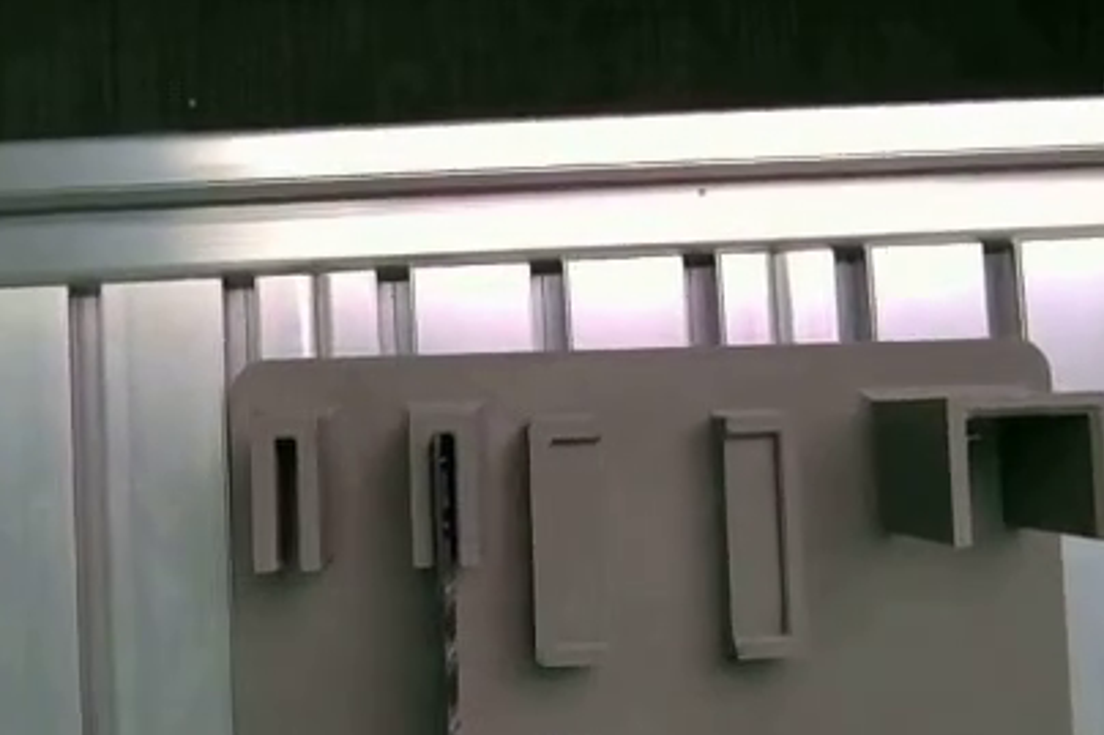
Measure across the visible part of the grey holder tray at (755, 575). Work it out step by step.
True span ≈ 20.8 cm
Edge pixels: (237, 684), (1068, 662)
Span in the image = √((1068 − 237)² + (684 − 662)²) = 831 px
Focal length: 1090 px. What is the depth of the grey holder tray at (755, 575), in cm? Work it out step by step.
Distance from the camera = focal length × true span ÷ span in the image = 1090 × 20.8 ÷ 831 = 27.3 cm
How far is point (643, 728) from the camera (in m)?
0.27
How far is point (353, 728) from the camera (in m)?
0.27
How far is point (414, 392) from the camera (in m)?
0.27
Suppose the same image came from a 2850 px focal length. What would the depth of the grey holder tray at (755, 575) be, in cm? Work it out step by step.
Distance from the camera = focal length × true span ÷ span in the image = 2850 × 20.8 ÷ 831 = 71.3 cm
